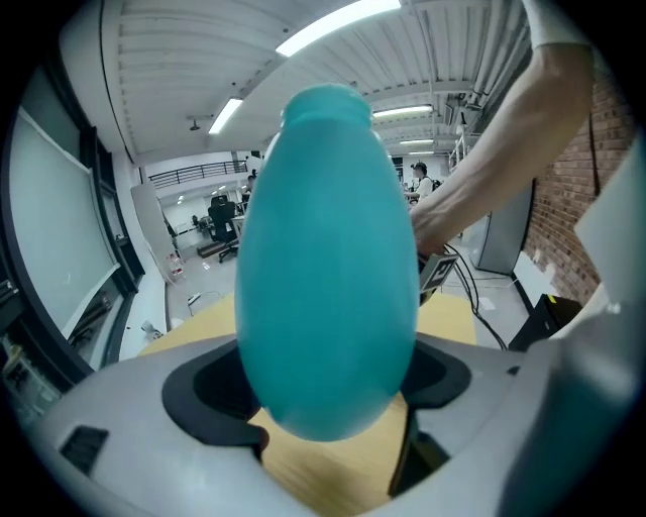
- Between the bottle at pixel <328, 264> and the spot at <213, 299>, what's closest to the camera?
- the bottle at pixel <328, 264>
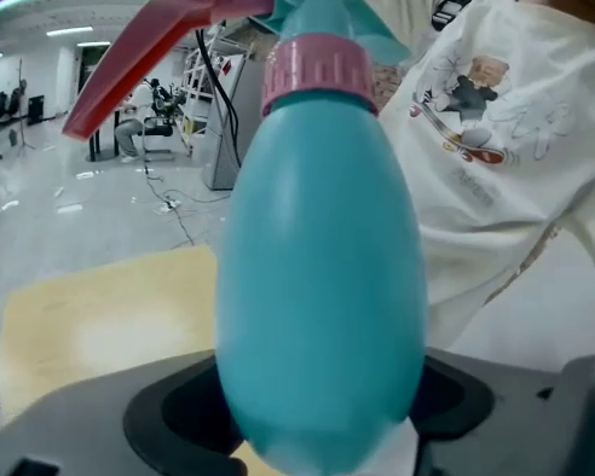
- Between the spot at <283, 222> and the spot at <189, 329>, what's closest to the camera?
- the spot at <283, 222>
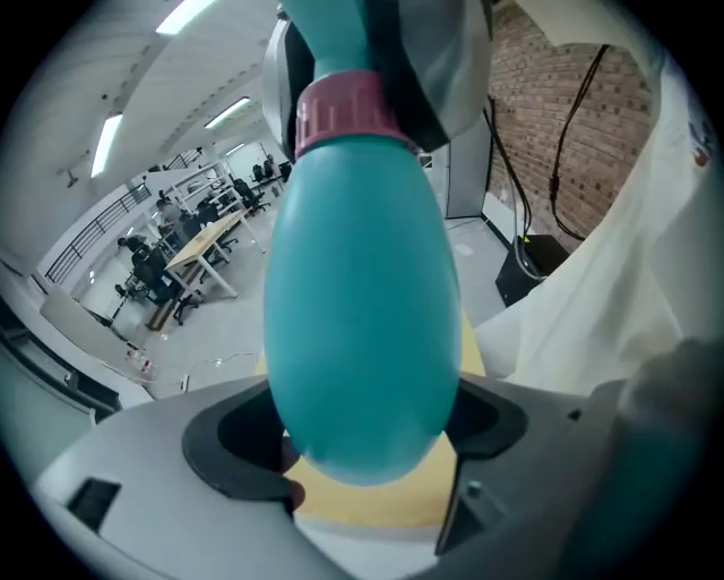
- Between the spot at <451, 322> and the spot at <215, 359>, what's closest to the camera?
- the spot at <451, 322>
